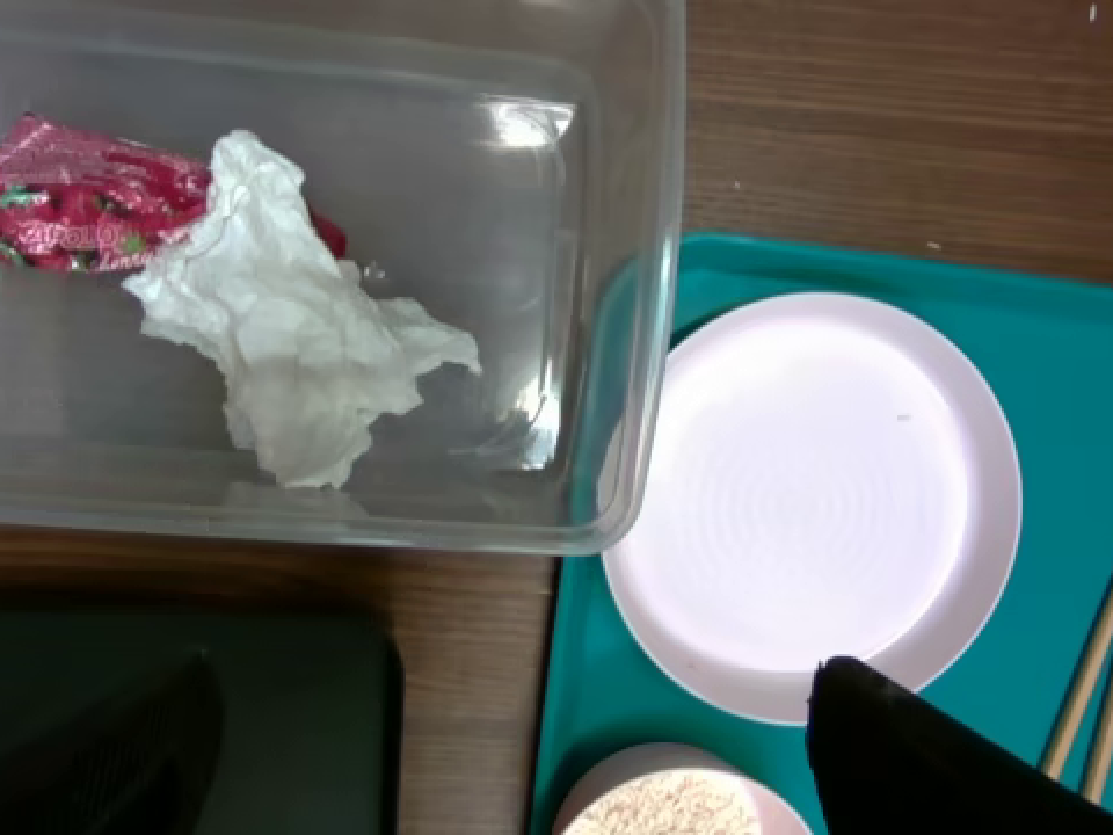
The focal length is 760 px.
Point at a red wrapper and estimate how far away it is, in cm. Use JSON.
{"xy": [96, 198], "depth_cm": 26.8}
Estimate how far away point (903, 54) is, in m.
0.334
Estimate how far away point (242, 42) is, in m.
0.305
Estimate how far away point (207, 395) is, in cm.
31.9
